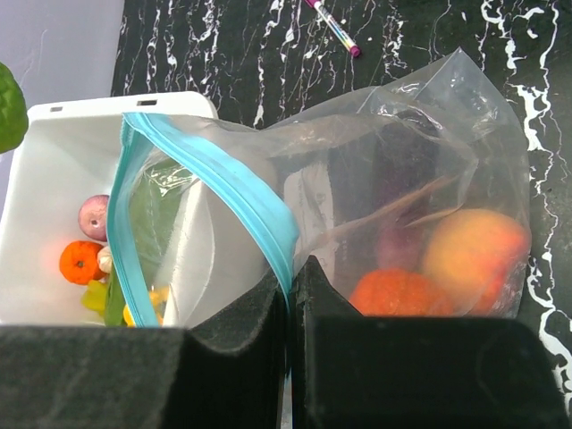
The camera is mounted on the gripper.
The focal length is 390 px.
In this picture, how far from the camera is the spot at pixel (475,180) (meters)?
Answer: I'd estimate 0.320 meters.
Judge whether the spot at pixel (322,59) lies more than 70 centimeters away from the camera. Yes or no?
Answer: No.
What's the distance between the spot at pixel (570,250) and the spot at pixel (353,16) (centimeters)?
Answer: approx 34.0 centimeters
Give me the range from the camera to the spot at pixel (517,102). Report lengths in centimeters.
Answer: Estimated at 33.1 centimeters.
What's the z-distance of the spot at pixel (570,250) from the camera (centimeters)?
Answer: It's roughly 29.1 centimeters from the lens.
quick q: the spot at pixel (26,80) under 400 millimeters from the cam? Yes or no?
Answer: No.
